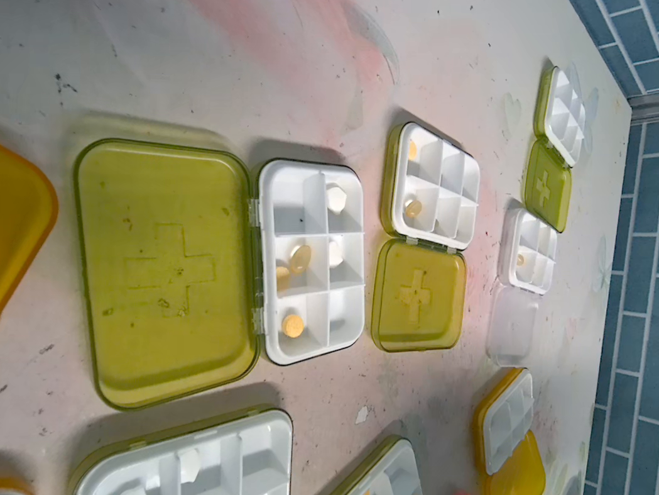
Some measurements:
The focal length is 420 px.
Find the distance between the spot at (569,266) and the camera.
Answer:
Approx. 19.7 inches.
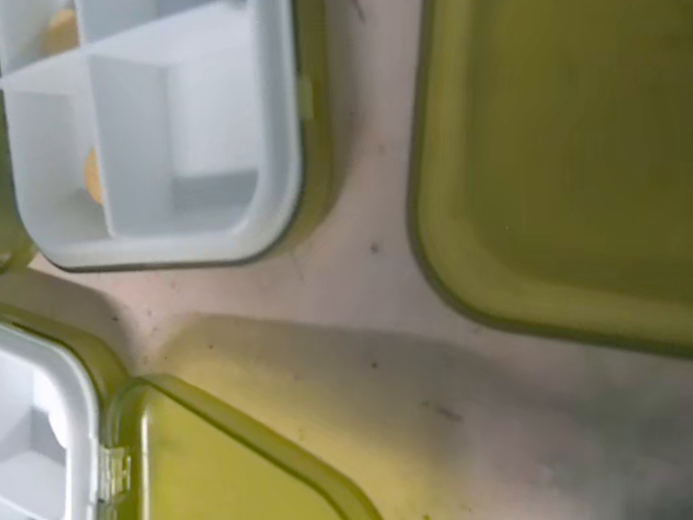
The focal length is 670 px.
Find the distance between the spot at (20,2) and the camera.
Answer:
Approx. 5.1 inches.
